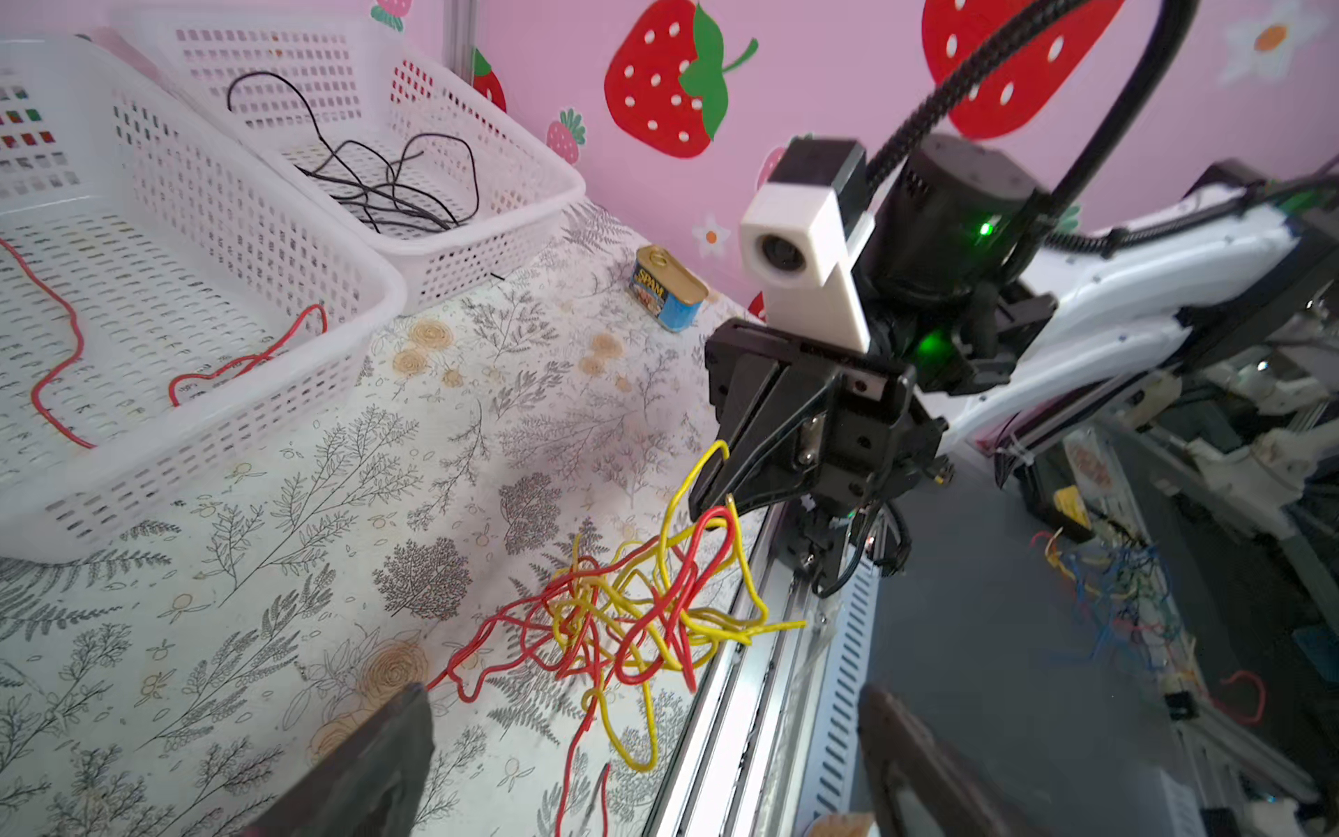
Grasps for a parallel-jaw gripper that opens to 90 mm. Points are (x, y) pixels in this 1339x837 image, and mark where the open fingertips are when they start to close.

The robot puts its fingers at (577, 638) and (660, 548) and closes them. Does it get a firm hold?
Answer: Yes

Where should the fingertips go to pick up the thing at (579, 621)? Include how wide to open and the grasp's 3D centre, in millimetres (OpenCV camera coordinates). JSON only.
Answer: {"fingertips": [[598, 556], [636, 647]], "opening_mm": 50, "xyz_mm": [-18, 82, 258]}

